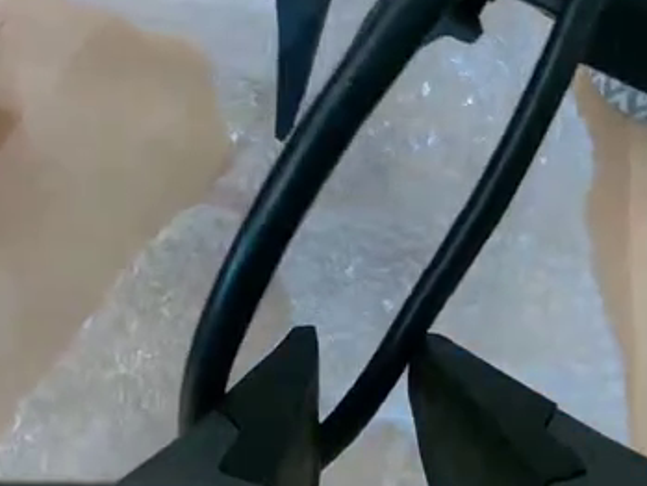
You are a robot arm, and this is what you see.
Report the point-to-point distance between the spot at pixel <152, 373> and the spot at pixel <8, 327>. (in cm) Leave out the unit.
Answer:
4.5
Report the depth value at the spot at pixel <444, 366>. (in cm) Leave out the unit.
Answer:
8.9
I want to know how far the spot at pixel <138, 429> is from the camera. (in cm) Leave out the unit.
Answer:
16.7
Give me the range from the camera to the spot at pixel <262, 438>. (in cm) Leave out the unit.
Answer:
6.5
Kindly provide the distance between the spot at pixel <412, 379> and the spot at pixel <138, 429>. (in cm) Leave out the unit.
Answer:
9.7
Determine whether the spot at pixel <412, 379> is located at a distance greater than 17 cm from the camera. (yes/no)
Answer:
no
